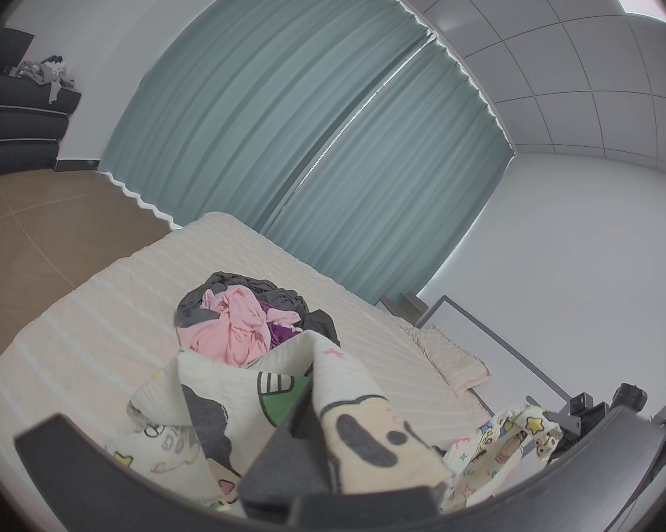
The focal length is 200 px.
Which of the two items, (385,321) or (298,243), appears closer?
(385,321)

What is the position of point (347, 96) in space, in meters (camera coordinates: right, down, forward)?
(0.105, -1.287, 1.242)

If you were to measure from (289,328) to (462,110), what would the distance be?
2.382m

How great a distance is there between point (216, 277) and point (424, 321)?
190.5 cm

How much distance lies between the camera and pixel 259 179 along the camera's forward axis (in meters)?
1.367

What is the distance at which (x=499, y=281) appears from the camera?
1432mm

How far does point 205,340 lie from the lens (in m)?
0.332

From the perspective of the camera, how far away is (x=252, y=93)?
3.628 feet

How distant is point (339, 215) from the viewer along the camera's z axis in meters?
1.613

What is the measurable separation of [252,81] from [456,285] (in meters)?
2.483

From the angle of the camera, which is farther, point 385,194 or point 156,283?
point 385,194

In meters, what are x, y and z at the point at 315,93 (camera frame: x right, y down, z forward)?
(-0.138, -1.272, 1.193)

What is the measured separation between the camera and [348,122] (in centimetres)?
130.5

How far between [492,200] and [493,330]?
4.852 feet

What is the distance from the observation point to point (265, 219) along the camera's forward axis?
4.850 ft

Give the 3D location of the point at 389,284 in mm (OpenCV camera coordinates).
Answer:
(568, 187, 2010)

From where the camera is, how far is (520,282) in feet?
4.146

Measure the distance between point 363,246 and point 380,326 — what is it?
2.511 ft

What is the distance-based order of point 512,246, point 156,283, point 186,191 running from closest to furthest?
point 156,283, point 186,191, point 512,246

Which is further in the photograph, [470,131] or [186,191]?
[470,131]

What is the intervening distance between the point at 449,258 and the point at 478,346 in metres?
1.028

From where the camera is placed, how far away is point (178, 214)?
1326mm

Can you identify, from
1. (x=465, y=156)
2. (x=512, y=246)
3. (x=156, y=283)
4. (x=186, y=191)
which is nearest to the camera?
(x=156, y=283)
